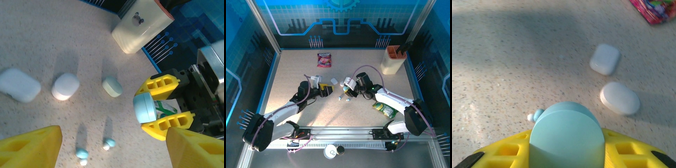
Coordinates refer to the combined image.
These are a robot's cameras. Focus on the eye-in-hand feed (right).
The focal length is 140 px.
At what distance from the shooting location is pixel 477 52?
0.817 ft

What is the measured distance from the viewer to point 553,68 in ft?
0.808

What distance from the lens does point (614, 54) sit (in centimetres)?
24.3

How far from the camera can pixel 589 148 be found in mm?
69

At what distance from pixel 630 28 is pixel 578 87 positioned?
0.185 meters

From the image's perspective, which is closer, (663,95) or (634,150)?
(634,150)

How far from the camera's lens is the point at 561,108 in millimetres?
73

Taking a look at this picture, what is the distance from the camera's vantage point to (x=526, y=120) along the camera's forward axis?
0.209 metres

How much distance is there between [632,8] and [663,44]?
113 millimetres

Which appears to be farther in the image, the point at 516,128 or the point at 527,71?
the point at 527,71

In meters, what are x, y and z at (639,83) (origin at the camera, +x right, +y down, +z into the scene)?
(0.136, -0.001, 0.246)

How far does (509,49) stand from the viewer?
0.257 m

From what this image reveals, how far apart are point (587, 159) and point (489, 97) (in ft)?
0.657

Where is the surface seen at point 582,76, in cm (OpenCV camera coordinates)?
(3.2, -1.3, 24.4)

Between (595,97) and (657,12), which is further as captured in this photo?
(657,12)

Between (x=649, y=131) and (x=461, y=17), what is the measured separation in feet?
1.332

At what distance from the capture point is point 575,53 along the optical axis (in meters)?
0.262
